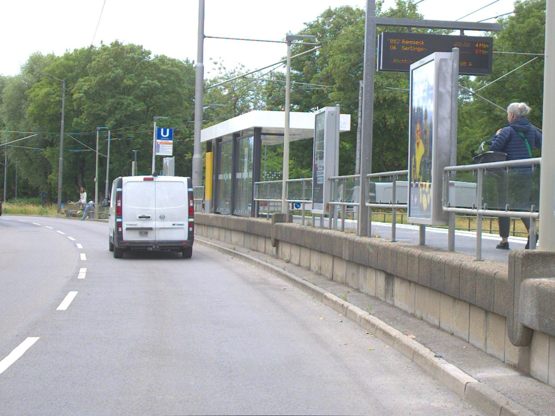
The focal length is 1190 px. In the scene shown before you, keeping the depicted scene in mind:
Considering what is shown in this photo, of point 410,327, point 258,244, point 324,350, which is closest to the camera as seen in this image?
point 324,350

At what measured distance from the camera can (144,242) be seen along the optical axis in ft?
87.7

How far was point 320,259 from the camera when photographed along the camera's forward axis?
70.8ft

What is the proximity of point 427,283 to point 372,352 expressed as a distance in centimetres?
126

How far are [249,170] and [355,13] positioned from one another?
1792 inches

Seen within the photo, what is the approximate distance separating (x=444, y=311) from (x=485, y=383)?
3320 mm

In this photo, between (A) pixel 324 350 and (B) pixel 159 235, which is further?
(B) pixel 159 235

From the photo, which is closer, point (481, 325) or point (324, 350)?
point (481, 325)

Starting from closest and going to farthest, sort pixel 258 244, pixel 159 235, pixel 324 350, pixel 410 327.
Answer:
1. pixel 324 350
2. pixel 410 327
3. pixel 159 235
4. pixel 258 244

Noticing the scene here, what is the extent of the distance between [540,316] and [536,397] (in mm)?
614

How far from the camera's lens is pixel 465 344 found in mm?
11164

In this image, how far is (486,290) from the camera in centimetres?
1020

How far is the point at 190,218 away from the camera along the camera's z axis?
1062 inches

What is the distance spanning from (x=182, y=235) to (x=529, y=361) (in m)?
18.2

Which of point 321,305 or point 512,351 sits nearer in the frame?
point 512,351

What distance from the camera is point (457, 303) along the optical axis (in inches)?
462

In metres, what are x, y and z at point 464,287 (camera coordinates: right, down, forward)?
(1.72, 0.73, 11.00)

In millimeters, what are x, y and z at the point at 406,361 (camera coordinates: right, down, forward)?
(1203, 1426, 11142)

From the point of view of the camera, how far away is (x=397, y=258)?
47.1ft

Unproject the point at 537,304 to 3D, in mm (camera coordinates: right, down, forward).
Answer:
(1895, 704, 8715)

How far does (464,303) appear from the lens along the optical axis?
433 inches

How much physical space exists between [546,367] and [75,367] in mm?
4108

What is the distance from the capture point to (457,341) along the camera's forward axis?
11466 millimetres
